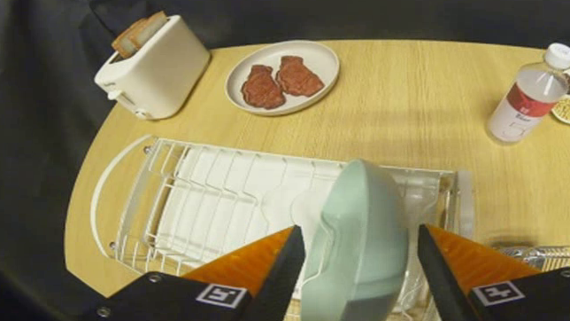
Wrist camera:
<question>i need the depth for the round-cornered wooden table located at (416, 113)
In millimeters, please. Write numbers in words.</question>
<answer>three hundred seventy-seven millimetres</answer>
<question>Depth comparison between the point at (237, 306) and the white dish rack located at (203, 206): which is farther?</question>
<answer>the white dish rack located at (203, 206)</answer>
<question>Between the white toaster located at (154, 68) and the point at (237, 306), how far is it (millimeters)? Write numbers in words.</question>
<answer>four hundred seventy-six millimetres</answer>
<question>As seen in the photo, which lies farther from the camera: the point at (493, 267) or the point at (338, 113)?</question>
<answer>the point at (338, 113)</answer>
<question>what is distance of the white toaster located at (154, 68) to the camera
In millimeters, please. Write numbers in words.</question>
<answer>four hundred forty-two millimetres</answer>
<question>For this image, determine the depth of the point at (554, 224). In millimeters, please. Write numbers in words.</question>
<answer>two hundred forty-four millimetres</answer>
<question>need distance the round-cornered wooden table located at (416, 113) to the white dish rack located at (203, 206)
In millimeters, please. Write numbers in words.</question>
<answer>three hundred forty-five millimetres</answer>
<question>What's the distance between the point at (493, 267) and the point at (176, 243) (millimeters)? Write numbers in words.</question>
<answer>four hundred seven millimetres</answer>
